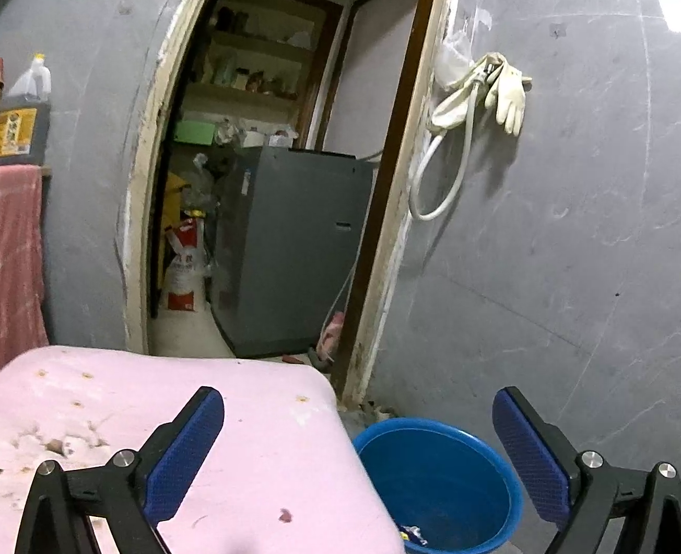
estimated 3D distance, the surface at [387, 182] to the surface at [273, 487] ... 35.1 inches
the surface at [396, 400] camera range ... 42.1 inches
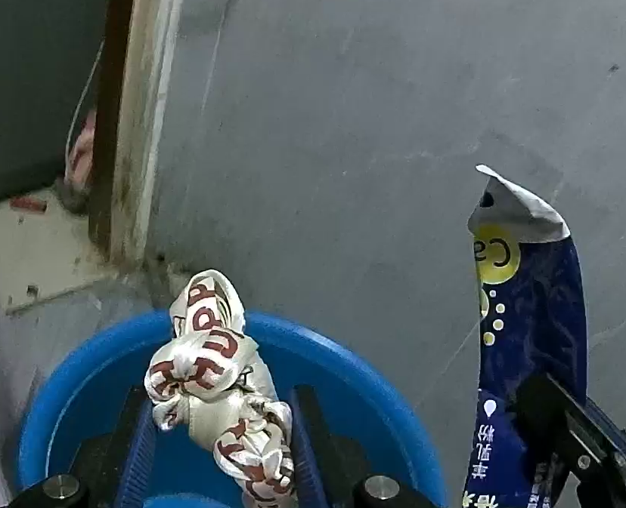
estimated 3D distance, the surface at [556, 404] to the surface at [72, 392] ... 9.9 inches
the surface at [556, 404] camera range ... 5.2 inches
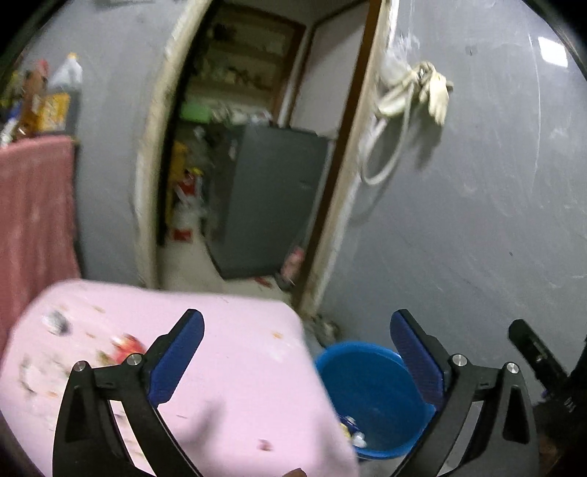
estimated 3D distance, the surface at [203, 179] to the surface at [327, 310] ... 47.8 inches
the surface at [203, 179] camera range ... 58.1 inches
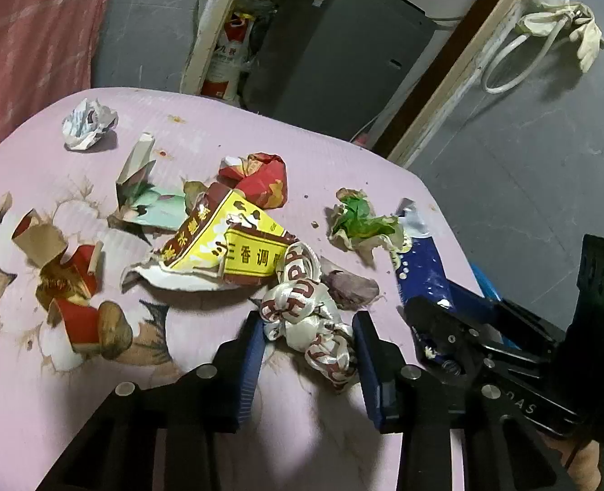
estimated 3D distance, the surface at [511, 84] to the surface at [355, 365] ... 36.7 inches
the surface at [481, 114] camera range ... 28.2 inches
